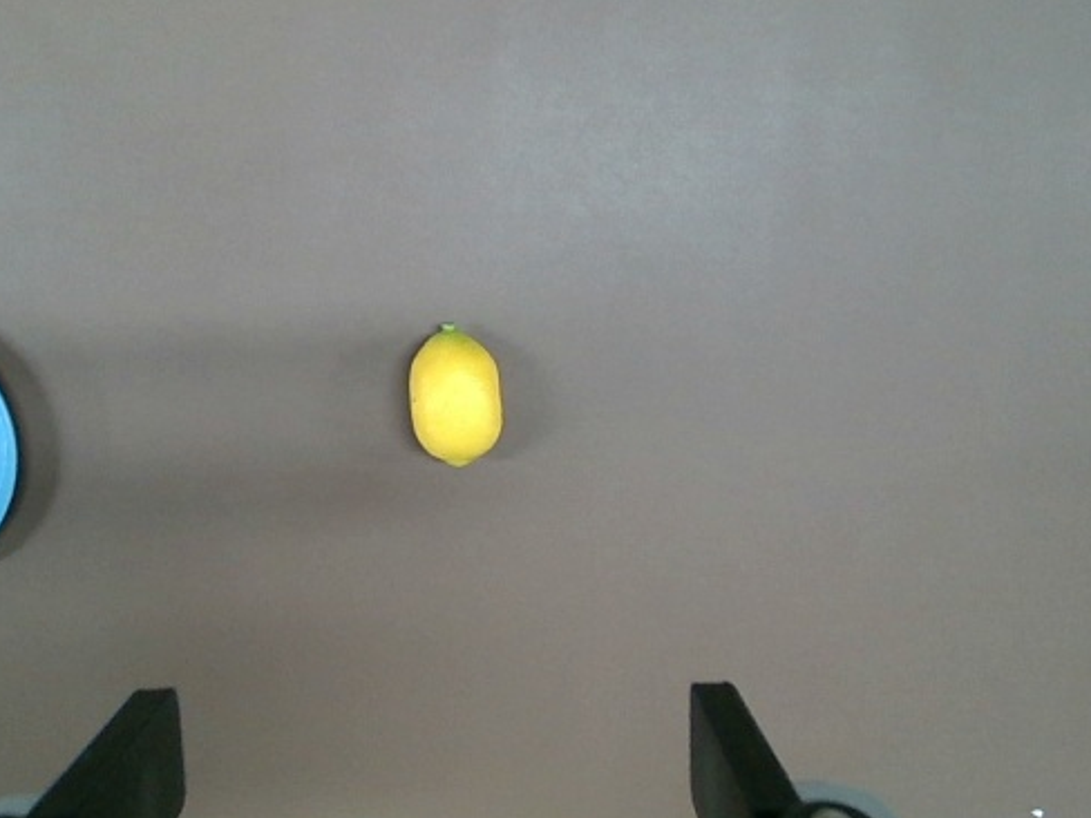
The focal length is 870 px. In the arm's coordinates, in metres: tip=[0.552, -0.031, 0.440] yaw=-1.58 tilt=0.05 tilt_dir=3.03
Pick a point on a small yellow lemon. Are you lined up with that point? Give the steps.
Small yellow lemon: at (454, 396)
Going straight down, the gripper lands at: (474, 377)
Offset right in the image ≈ -0.012 m
Offset up in the image ≈ -0.012 m
Image right, in the arm's axes = (cos(yaw), sin(yaw)) = (cos(-1.58), sin(-1.58)) = (-0.009, -1.000)
Image up, in the arm's axes = (-sin(yaw), cos(yaw)) = (1.000, -0.009)
Move = offset right * image right + offset up * image up = -0.012 * (-0.009, -1.000) + (-0.012) * (1.000, -0.009) = (-0.012, 0.012) m
New position = tip + move = (0.552, -0.031) + (-0.012, 0.012) = (0.540, -0.019) m
Length of the move = sqrt((-0.012)^2 + 0.012^2) = 0.017 m
Lined up (within 0.02 m)? 0.017 < 0.02, so yes
